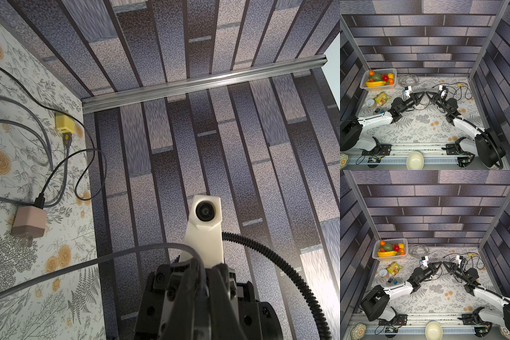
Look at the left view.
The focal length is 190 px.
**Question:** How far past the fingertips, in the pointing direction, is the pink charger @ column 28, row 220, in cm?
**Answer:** 18.5 centimeters.

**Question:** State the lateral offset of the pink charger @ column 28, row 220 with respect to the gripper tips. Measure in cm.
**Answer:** Left 28.4 centimeters.

